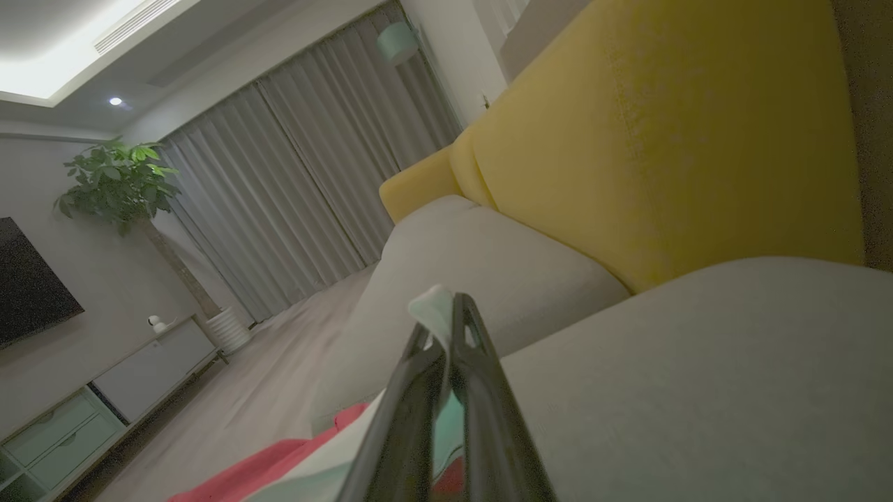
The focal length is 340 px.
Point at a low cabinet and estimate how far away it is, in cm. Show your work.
Location: (105, 390)
Endpoints: (82, 387), (118, 440)
Span in the image = √((118 - 82)² + (440 - 387)²) = 64 px
Physical span ≈ 34.2 cm
Depth = focal length · physical span / span in the image = 340 · 34.2 / 64 = 181.7 cm
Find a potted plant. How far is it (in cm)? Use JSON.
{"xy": [118, 181], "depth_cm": 252.6}
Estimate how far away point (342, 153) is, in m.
3.37
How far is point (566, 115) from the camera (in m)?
0.49
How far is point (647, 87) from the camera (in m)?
0.38
